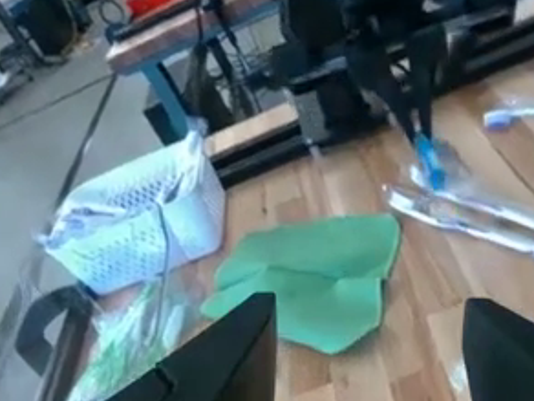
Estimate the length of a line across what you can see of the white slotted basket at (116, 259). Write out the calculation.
Actual size ≈ 20.5 cm
Opposite edges: (55, 258), (220, 185)
Size in pixels = √((220 - 55)² + (258 - 185)²) = 180 px
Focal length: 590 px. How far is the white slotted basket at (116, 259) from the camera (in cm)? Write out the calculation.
Depth = focal length · actual size / size in pixels = 590 · 20.5 / 180 = 67.2 cm
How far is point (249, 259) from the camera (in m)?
0.631
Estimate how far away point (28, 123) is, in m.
4.395
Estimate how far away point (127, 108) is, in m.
3.785
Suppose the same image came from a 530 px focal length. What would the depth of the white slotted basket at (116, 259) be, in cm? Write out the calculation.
Depth = focal length · actual size / size in pixels = 530 · 20.5 / 180 = 60.4 cm
